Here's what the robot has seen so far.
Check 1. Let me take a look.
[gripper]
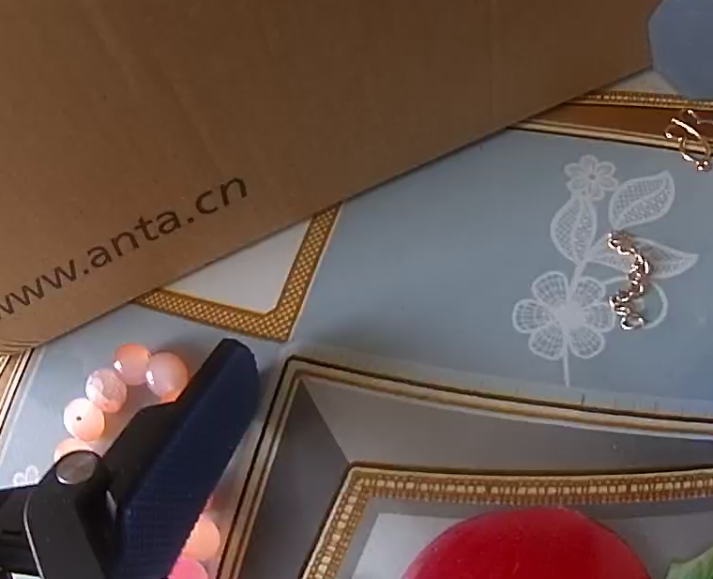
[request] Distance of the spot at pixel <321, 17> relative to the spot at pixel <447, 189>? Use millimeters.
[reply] 58 mm
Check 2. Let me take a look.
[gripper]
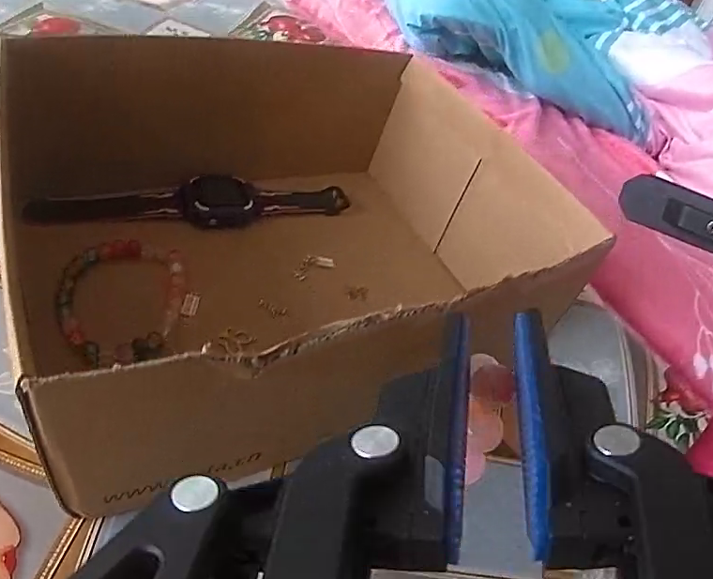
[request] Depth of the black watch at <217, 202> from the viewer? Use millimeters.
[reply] 367 mm
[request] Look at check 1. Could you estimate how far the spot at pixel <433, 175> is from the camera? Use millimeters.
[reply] 141 mm
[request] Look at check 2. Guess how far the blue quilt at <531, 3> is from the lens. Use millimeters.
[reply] 576 mm
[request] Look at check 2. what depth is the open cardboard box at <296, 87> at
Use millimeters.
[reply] 378 mm
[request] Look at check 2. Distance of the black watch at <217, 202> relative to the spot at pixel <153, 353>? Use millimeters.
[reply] 119 mm
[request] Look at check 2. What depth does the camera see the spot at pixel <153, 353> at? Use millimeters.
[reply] 289 mm
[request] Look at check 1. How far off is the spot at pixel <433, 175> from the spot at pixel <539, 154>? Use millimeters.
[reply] 28 mm
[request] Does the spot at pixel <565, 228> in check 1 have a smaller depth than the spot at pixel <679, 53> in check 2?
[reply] yep
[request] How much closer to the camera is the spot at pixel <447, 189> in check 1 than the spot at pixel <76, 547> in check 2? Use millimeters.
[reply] 73 mm
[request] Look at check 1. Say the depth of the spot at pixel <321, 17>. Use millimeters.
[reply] 94 mm
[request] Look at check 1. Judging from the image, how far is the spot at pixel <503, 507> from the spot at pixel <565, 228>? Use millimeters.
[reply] 65 mm
